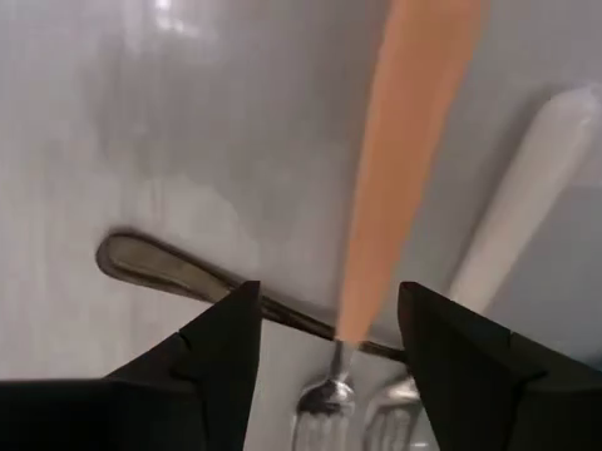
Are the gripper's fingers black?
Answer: Yes, they are black
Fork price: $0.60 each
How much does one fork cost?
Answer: One fork costs $0.60.
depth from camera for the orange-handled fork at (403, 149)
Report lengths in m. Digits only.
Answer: 0.111
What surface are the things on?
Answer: A smooth grey surface
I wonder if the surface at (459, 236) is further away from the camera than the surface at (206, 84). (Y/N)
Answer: Y
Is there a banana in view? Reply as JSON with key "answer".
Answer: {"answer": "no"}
